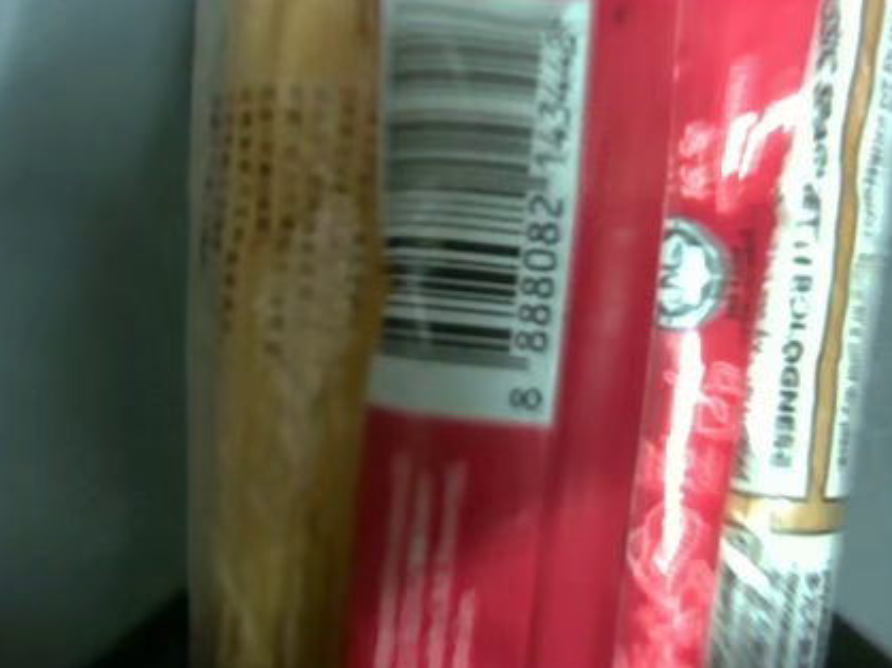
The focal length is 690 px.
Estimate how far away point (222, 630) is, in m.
0.060
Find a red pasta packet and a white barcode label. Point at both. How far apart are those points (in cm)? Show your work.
Red pasta packet: at (590, 81), depth ≈ 5.5 cm
White barcode label: at (486, 45), depth ≈ 5.4 cm
Difference in the image plane ≈ 0.9 cm
Depth difference = 5.5 − 5.4 = 0.1 cm
Total distance = √(difference in the image plane² + depth difference²) = √(0.9² + 0.1²) = 0.9 cm
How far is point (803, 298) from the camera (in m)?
0.059
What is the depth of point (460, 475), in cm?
5.6
